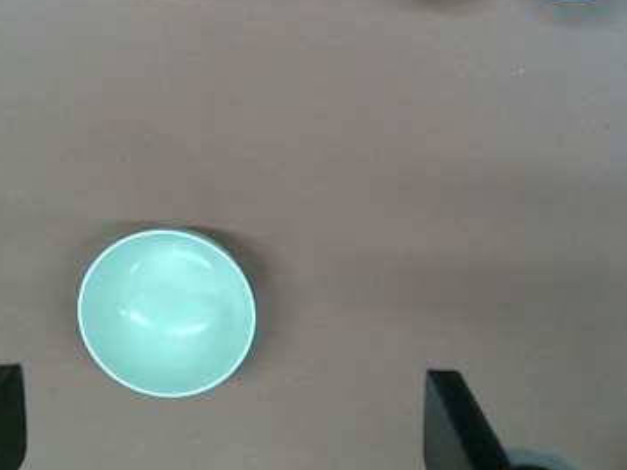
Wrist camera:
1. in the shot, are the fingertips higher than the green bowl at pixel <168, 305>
nope
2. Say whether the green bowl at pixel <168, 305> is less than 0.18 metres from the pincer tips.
nope
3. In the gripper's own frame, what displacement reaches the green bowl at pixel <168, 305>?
0.074 metres to the left, 0.126 metres down, 0.389 metres forward
